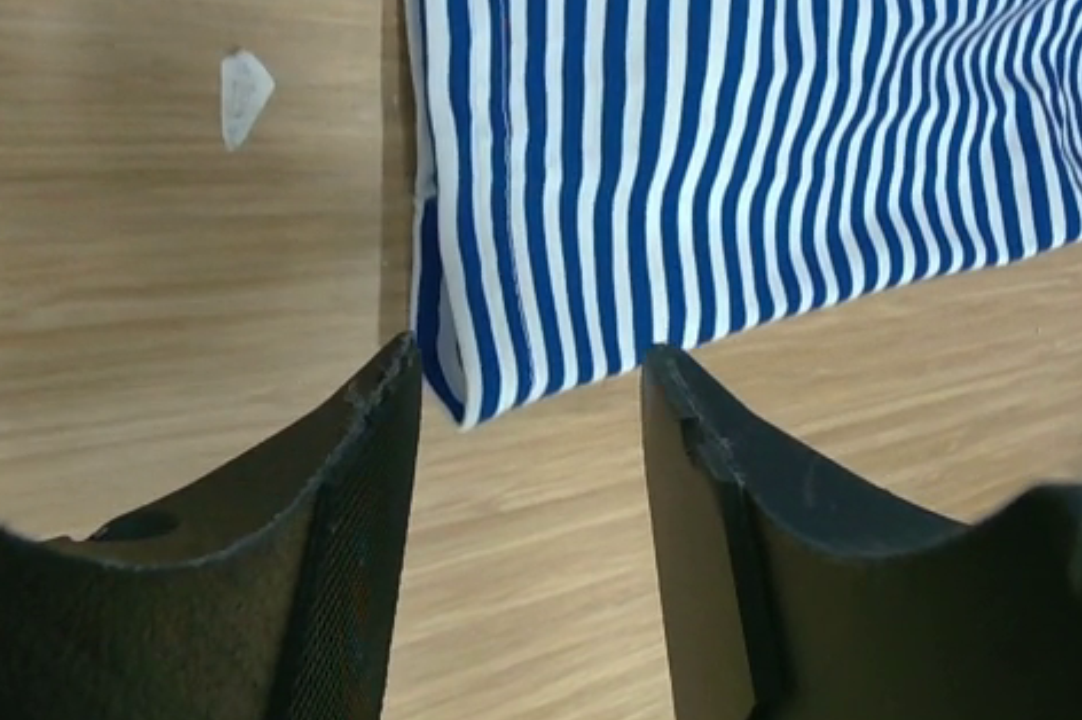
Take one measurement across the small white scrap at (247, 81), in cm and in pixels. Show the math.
Real span ≈ 1.4 cm
Edges: (247, 51), (247, 134)
Span in the image = 134 - 51 = 83 px
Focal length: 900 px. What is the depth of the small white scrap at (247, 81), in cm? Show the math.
Depth = focal length * real span / span in the image = 900 * 1.4 / 83 = 15.2 cm
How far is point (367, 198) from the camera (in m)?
0.169
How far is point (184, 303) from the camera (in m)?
0.156
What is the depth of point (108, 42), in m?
0.139
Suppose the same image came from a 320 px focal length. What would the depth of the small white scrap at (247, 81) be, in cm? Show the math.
Depth = focal length * real span / span in the image = 320 * 1.4 / 83 = 5.4 cm
